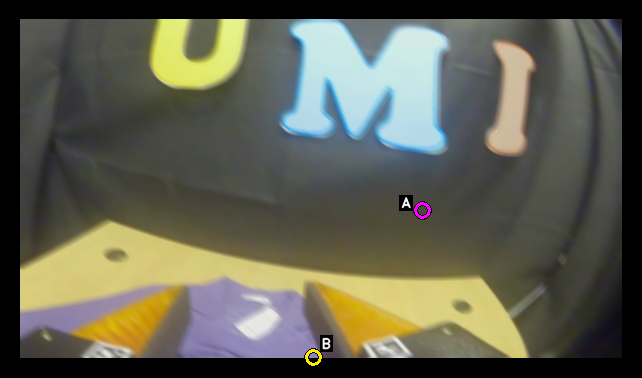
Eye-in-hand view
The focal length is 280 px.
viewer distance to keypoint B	33 cm
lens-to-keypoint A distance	59 cm
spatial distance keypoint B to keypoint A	41 cm
